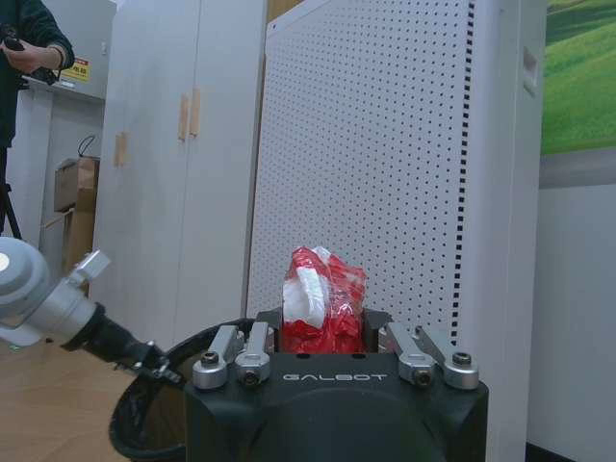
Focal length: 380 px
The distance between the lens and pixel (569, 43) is 91.0 cm.
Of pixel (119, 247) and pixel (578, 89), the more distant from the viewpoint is pixel (119, 247).
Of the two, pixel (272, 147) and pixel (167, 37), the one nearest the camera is pixel (272, 147).
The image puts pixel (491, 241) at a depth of 52.6 cm.
